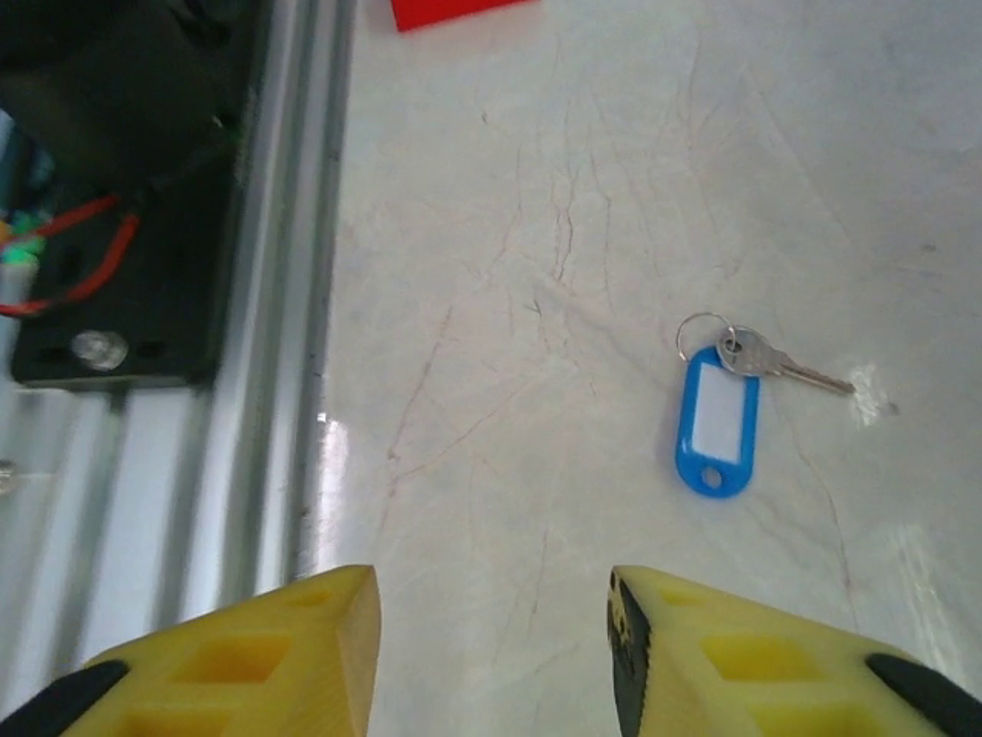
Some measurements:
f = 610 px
### How far must I push the gripper forward so the fingertips line up with the grey aluminium rail at (284, 307)?
[A] 13 cm [B] 47 cm [C] 89 cm [D] 25 cm
A

### In this image, is the blue plastic tag at (718, 423) less than 16 cm from the tips of the fingers?
[A] No [B] Yes
B

### Right or left: which way to slide the gripper toward the grey aluminium rail at (284, 307)?
[A] left [B] right
A

